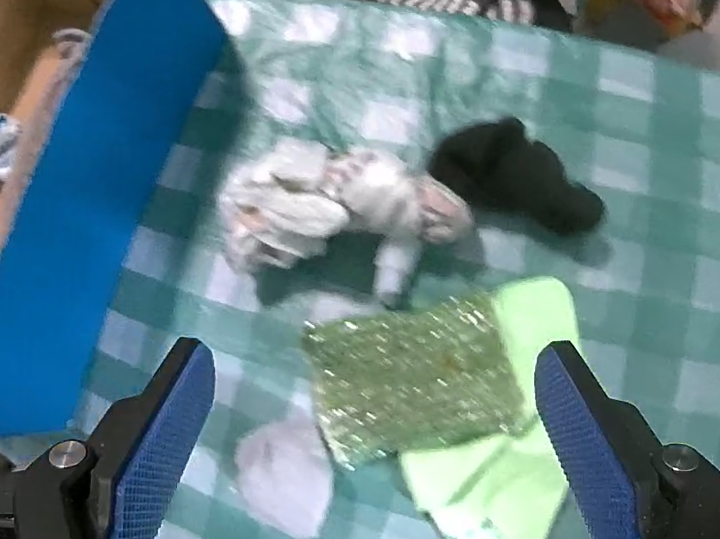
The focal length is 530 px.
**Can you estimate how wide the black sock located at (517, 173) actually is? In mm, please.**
44 millimetres

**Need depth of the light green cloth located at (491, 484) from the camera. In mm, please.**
248 millimetres

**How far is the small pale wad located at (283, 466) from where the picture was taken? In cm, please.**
24.2 centimetres

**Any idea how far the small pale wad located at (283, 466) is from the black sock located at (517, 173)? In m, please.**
0.190 metres

